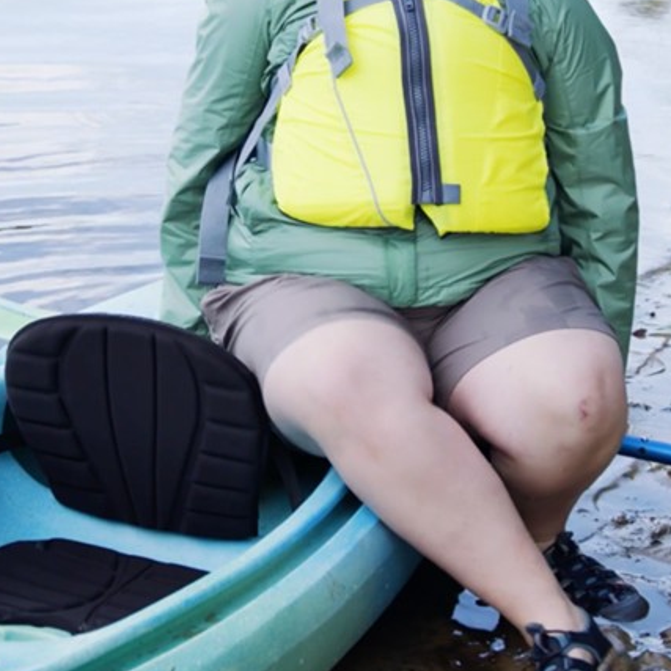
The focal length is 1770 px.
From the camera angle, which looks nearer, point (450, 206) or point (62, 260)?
point (450, 206)

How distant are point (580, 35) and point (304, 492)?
0.89 m

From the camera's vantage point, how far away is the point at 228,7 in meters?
2.91

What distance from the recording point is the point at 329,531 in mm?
2749

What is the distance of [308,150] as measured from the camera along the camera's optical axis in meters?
2.85

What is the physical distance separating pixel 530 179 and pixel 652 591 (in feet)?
2.67

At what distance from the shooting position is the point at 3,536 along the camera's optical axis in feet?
9.87

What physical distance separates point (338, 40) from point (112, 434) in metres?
0.73

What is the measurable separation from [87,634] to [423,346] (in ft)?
2.68

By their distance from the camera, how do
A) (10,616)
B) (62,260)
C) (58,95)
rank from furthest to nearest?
(58,95)
(62,260)
(10,616)

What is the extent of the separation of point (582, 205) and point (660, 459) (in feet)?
1.56

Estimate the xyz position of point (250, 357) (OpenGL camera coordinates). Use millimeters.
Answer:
(-135, -35, -2818)

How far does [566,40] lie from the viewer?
9.58 feet

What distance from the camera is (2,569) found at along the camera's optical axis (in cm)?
287

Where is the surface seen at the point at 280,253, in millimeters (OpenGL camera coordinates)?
(-91, 135, -2921)

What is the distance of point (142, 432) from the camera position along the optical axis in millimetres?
2837

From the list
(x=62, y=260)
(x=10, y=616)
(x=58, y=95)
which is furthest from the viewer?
(x=58, y=95)

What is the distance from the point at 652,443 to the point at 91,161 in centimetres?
273

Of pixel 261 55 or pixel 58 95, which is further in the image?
pixel 58 95

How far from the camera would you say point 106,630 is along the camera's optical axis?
7.76 ft

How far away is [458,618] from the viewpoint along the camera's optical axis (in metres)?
3.12

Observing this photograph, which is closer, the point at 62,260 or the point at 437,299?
the point at 437,299

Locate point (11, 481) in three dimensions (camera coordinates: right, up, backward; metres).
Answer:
(-0.56, -0.25, -3.05)
